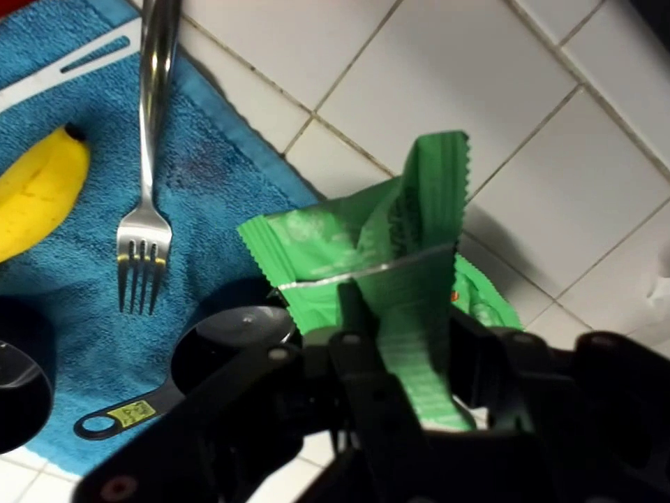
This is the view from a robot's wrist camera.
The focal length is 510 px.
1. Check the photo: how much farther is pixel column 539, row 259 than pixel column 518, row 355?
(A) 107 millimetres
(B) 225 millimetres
(B) 225 millimetres
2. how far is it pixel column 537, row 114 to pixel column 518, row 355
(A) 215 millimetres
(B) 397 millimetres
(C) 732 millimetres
(A) 215 millimetres
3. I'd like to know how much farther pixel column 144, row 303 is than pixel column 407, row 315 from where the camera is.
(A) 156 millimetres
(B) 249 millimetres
(A) 156 millimetres
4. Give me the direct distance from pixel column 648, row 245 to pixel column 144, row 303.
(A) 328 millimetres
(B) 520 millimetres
(A) 328 millimetres
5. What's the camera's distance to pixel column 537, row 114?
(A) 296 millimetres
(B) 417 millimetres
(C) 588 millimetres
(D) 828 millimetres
(A) 296 millimetres
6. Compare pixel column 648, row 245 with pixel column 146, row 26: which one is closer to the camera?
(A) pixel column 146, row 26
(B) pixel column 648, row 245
(A) pixel column 146, row 26
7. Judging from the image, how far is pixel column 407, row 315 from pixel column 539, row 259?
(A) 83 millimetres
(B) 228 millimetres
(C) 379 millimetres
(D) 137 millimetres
(B) 228 millimetres
